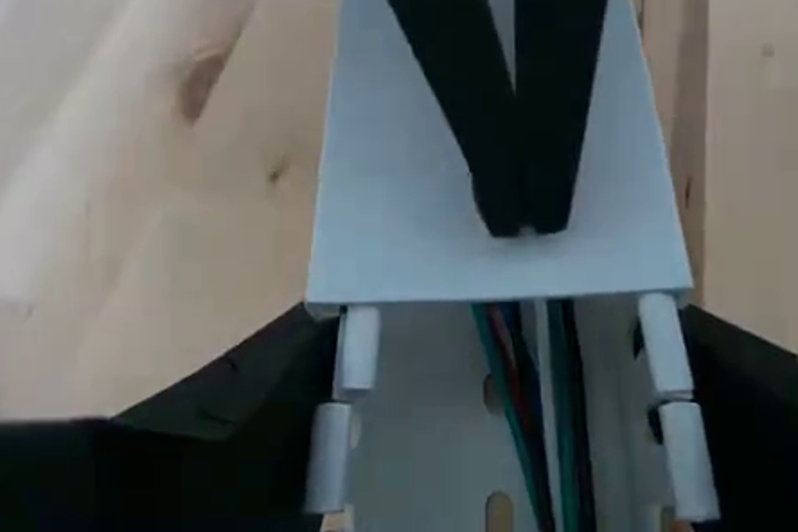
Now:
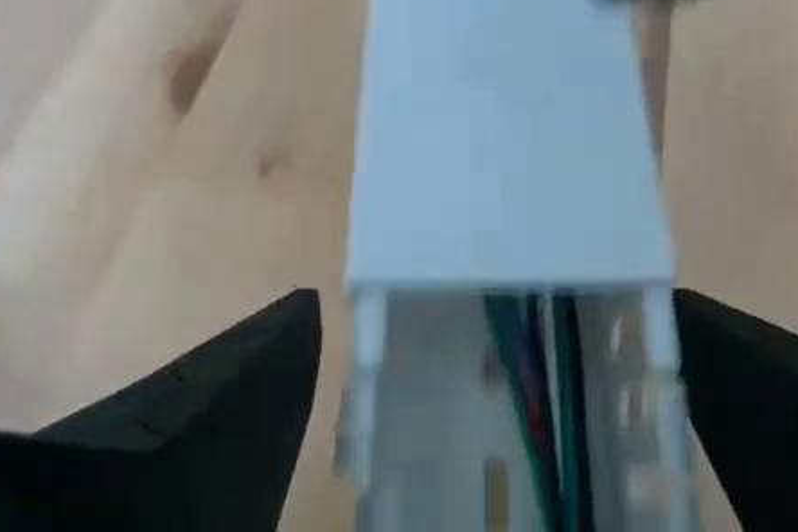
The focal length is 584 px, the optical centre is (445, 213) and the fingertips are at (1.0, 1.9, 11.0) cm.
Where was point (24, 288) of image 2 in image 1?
[26, 309]
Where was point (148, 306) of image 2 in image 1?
[152, 326]
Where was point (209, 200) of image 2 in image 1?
[216, 213]
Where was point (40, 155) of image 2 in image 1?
[48, 171]
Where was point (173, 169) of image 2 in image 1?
[182, 180]
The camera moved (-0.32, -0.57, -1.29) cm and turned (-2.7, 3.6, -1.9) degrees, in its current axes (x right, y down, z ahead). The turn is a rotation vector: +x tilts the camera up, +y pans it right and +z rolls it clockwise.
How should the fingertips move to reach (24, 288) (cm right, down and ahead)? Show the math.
In image 1: (26, 309)
Lens distortion: small
Without the rotation = (26, 309) rotated by (2.7, -3.6, 1.9) degrees = (-32, 270)
Disparity in x = -32 - 24 = -56 px
Pixels from centre = -32 - 445 = -477 px
Depth = (focal length * move right - pixels from centre * move ahead) / disparity = (584 * (-0.32) - (-477) * (-1.29)) / (-56) = (-186.88 - 615.33) / (-56) = -802.21 / (-56) = 14.3 cm
Right of the camera = (x - centre x) * depth / focal length = (24 - 445) * 14.3 / 584 = -10.3 cm
Down from the camera = (y - centre y) * depth / focal length = (288 - 213) * 14.3 / 584 = 1.8 cm
Offset = (right, down, depth) - fingertips = (-10.3, 1.8, 14.3) - (1.0, 1.9, 11.0) = (-11.3, -0.1, 3.3) cm
Would closing now pinch that exact spot? no
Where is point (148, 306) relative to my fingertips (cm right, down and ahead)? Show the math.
In image 1: (152, 326)
Lens distortion: small
Without the rotation = (152, 326) rotated by (2.7, -3.6, 1.9) degrees = (104, 290)
Disparity in x = 104 - 148 = -44 px
Pixels from centre = 104 - 445 = -341 px
Depth = (focal length * move right - pixels from centre * move ahead) / disparity = (584 * (-0.32) - (-341) * (-1.29)) / (-44) = (-186.88 - 439.89) / (-44) = -626.77 / (-44) = 14.2 cm
Right of the camera = (x - centre x) * depth / focal length = (148 - 445) * 14.2 / 584 = -7.2 cm
Down from the camera = (y - centre y) * depth / focal length = (306 - 213) * 14.2 / 584 = 2.3 cm
Offset = (right, down, depth) - fingertips = (-7.2, 2.3, 14.2) - (1.0, 1.9, 11.0) = (-8.2, 0.4, 3.2) cm
Would closing now pinch that exact spot? no
